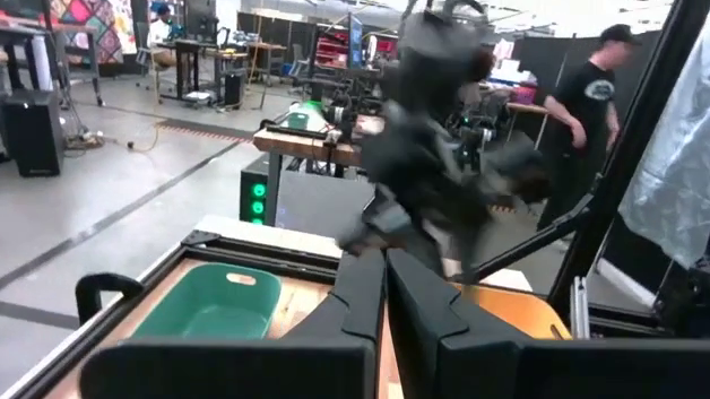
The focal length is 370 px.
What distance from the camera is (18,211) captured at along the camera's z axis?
246.4 centimetres

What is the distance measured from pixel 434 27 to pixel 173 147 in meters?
4.363

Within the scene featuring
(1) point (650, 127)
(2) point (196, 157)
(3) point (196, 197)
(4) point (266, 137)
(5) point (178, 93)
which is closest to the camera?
(1) point (650, 127)

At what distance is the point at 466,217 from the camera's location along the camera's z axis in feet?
0.996

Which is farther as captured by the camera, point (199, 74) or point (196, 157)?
point (199, 74)

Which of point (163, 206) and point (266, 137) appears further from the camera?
point (163, 206)

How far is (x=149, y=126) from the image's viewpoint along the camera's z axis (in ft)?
15.375

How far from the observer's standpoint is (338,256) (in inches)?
31.24

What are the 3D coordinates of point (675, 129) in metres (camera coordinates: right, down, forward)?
(2.016, -0.440, 2.280)

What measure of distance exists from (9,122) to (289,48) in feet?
12.173

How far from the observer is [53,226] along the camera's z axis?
92.66 inches

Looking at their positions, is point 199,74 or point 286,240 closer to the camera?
point 286,240

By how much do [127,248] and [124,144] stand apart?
2239 mm

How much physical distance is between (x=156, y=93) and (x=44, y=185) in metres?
3.541

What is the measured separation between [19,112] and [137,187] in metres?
0.984

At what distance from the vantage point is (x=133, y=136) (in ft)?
13.809

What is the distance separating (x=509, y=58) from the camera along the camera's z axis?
4440 millimetres

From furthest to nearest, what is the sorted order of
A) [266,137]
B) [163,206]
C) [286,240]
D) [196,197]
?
[196,197]
[163,206]
[266,137]
[286,240]

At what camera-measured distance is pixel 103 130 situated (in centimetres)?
420.1

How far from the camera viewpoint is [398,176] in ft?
0.996

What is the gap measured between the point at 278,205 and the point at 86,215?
174.4 centimetres

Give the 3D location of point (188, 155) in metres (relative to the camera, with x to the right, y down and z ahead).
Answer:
(-1.807, -0.478, 3.962)

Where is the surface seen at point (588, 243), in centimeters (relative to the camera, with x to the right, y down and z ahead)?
(40.8, 7.7, 63.4)
